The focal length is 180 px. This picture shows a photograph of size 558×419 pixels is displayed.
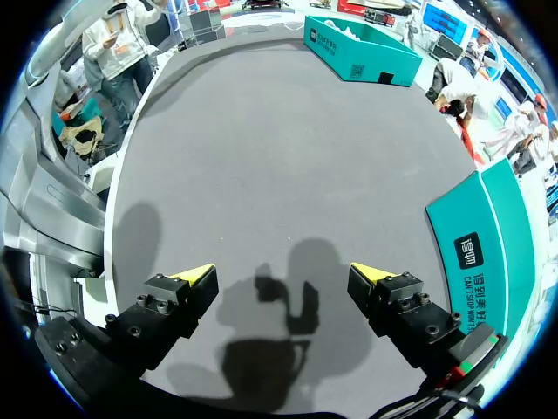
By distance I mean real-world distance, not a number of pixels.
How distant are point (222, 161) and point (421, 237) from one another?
37.9cm

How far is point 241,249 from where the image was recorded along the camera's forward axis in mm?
253

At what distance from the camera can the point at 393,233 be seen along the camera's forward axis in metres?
0.259

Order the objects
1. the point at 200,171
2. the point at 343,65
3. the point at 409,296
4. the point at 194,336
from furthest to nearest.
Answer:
1. the point at 343,65
2. the point at 200,171
3. the point at 194,336
4. the point at 409,296

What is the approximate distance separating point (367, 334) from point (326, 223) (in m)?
0.186

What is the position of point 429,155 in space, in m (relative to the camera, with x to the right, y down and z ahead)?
(0.344, -0.106, 0.326)

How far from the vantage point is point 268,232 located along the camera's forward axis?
0.861 feet

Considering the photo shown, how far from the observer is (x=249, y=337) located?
201 millimetres

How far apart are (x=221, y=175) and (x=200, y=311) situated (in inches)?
9.95

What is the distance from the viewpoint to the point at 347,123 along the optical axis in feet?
1.154

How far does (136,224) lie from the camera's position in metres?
0.264

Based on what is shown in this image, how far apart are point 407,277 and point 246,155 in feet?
0.980

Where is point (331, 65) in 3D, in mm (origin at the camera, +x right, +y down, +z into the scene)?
(151, -423, 448)

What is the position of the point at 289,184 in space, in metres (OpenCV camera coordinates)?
(0.009, -0.026, 0.293)

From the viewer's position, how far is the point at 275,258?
248 mm

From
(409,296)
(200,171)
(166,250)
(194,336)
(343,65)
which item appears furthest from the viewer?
(343,65)

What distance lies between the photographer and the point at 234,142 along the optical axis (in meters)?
0.329

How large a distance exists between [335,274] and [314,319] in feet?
0.229

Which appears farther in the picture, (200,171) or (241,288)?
(200,171)

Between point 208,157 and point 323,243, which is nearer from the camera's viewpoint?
point 323,243

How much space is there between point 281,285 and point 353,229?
0.438 ft

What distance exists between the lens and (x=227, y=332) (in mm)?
203

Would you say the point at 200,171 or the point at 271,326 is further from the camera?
the point at 200,171
